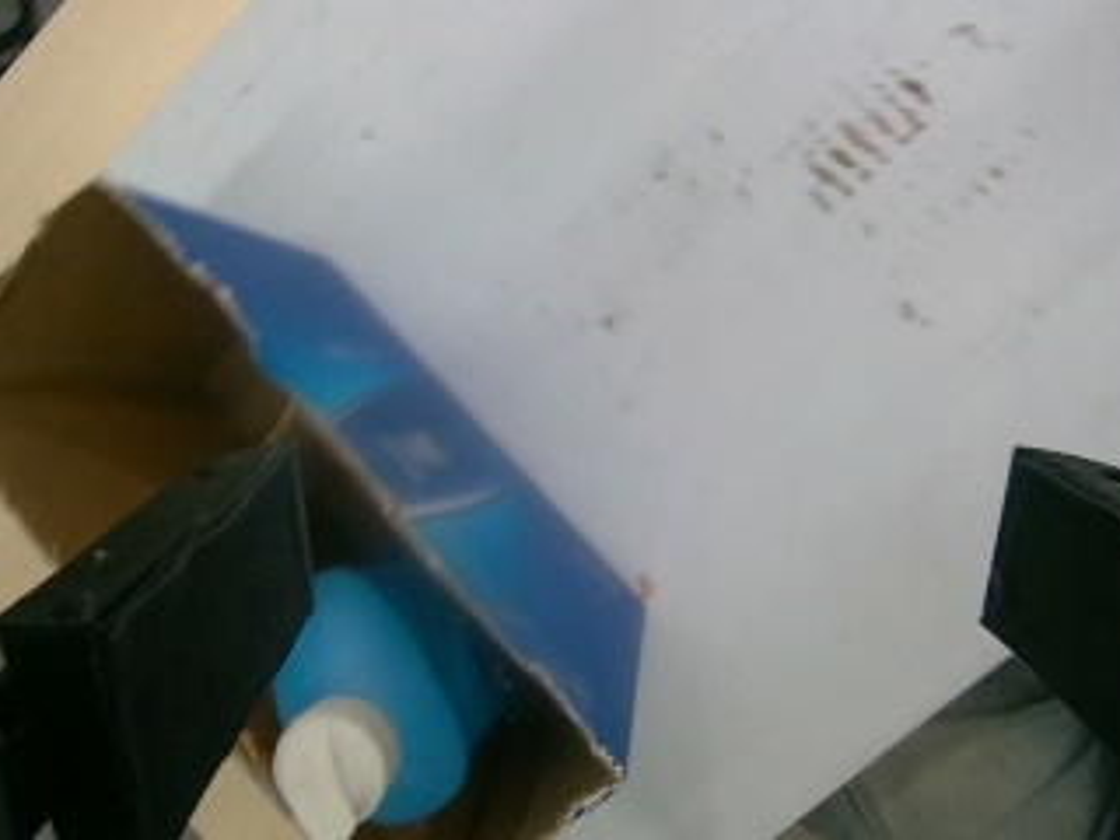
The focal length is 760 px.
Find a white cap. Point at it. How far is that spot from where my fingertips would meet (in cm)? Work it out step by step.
Where the fingertips would meet: pixel (636, 471), depth ≈ 11.4 cm
White cap: pixel (327, 775), depth ≈ 20.7 cm
Forward = object depth - fingertip depth = 20.7 - 11.4 = 9.3 cm
Right of the fingertips ≈ -7.7 cm
Down from the fingertips ≈ 9.0 cm
Straight-line distance = sqrt(forward^2 + right^2 + down^2) = sqrt(9.3^2 + (-7.7)^2 + 9.0^2) = 15.1 cm
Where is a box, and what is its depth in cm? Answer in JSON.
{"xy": [407, 460], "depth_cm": 26.9}
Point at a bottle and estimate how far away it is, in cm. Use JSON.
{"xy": [372, 677], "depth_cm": 22.9}
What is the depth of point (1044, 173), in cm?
35.3
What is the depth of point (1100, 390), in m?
0.359
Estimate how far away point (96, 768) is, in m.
0.061
